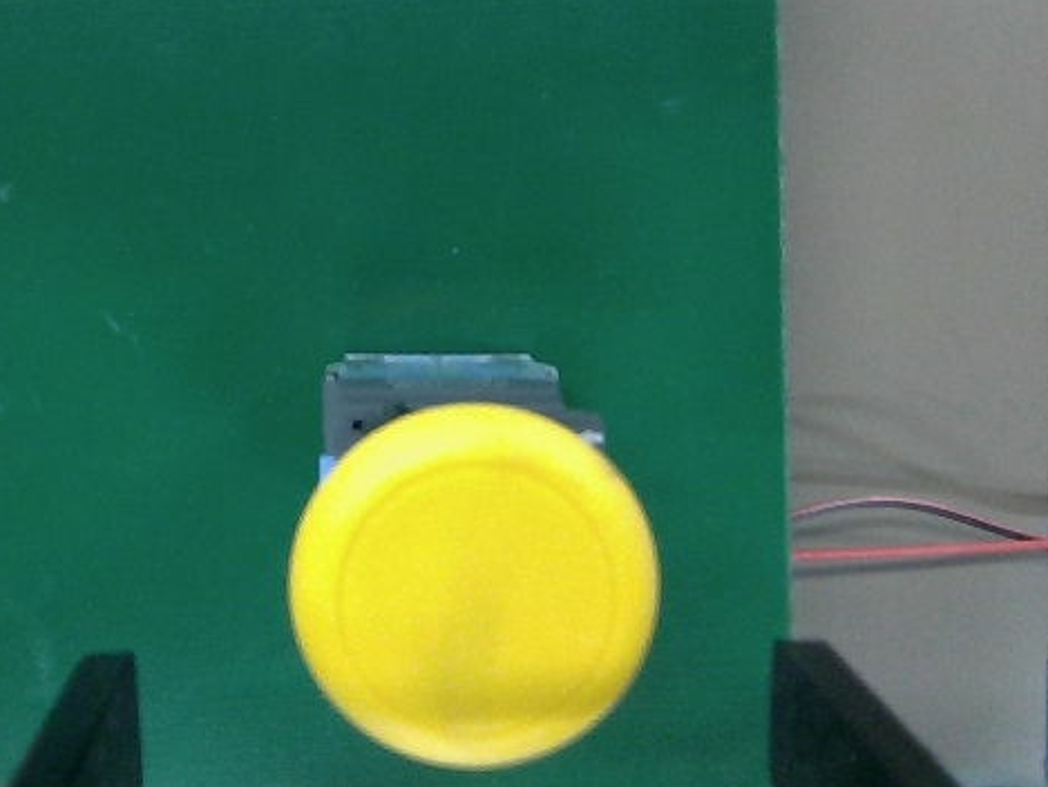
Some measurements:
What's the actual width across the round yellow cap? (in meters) 0.048 metres
